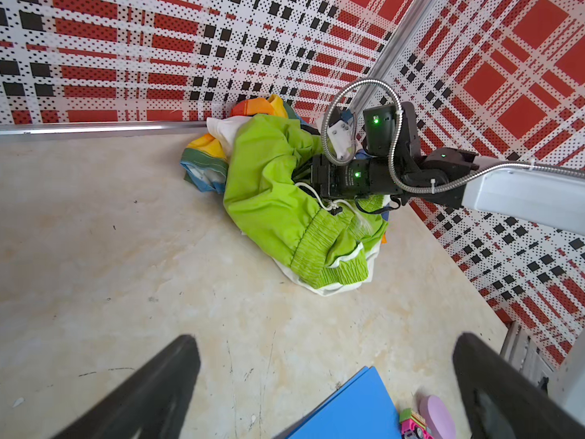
Need to know: does aligning with the green garment located at 305,236 require a leftward move of the jaws?
Answer: yes
how far away is the green garment located at 305,236 from the camera in this shot
Use millimeters. Leave out the unit.
Answer: 400
